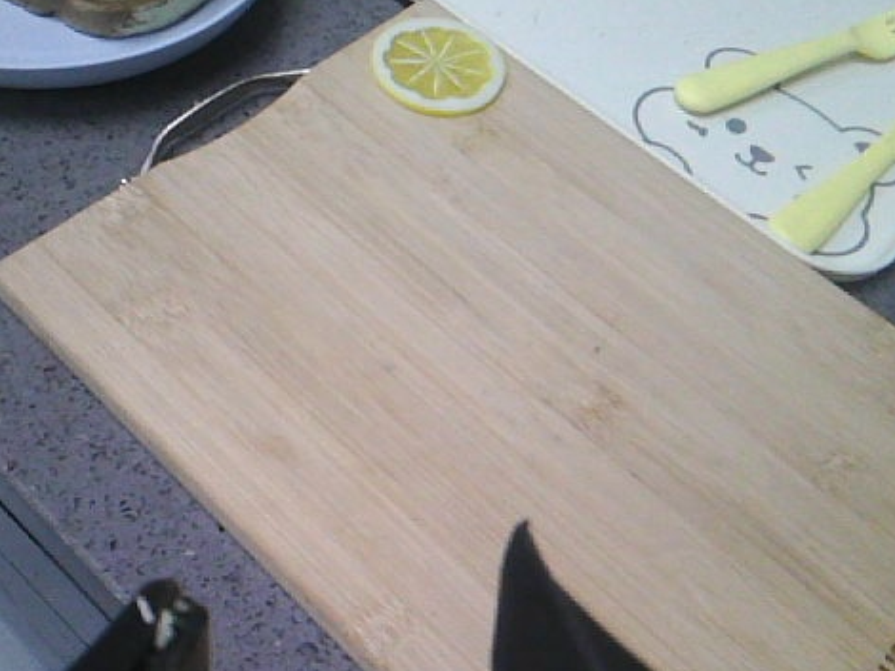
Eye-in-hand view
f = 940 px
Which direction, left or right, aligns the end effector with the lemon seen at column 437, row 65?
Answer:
right
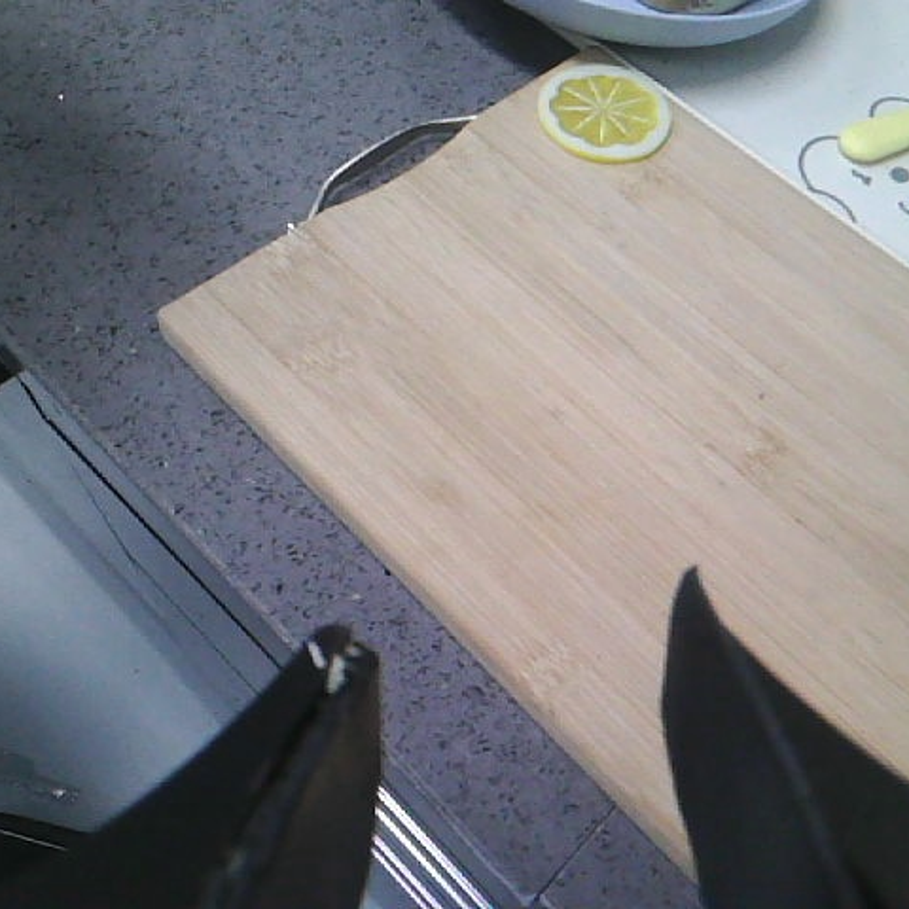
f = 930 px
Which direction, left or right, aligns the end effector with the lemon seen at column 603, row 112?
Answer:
right
